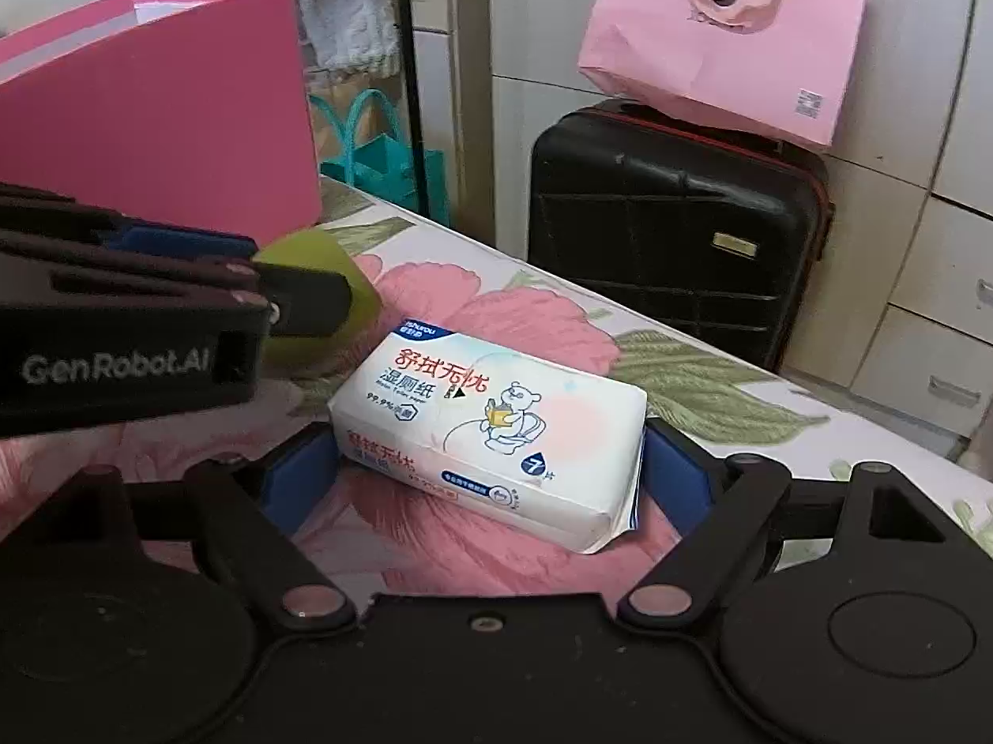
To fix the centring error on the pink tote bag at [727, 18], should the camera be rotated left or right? right
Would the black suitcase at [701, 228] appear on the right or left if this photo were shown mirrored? left
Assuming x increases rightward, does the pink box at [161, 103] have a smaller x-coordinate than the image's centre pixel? yes
